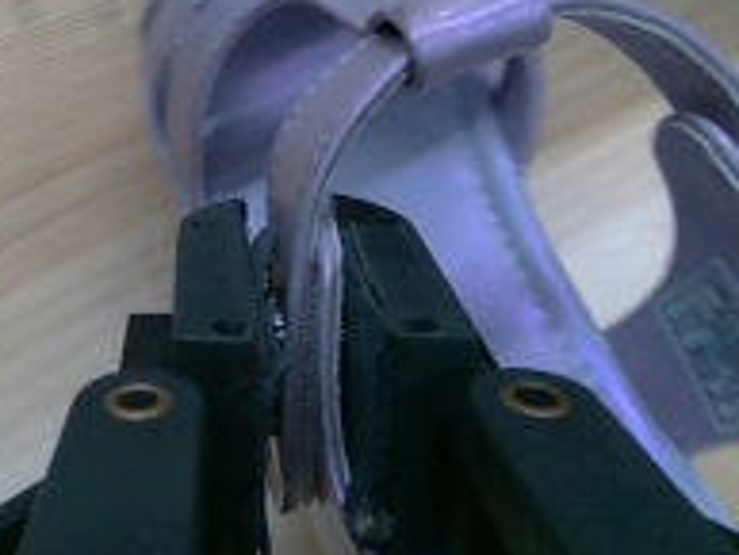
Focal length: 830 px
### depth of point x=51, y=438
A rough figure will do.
6 inches

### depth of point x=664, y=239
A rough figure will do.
8 inches

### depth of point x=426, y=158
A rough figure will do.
6 inches

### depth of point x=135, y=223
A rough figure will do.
7 inches

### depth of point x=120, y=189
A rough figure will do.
8 inches

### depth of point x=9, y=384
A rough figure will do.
7 inches

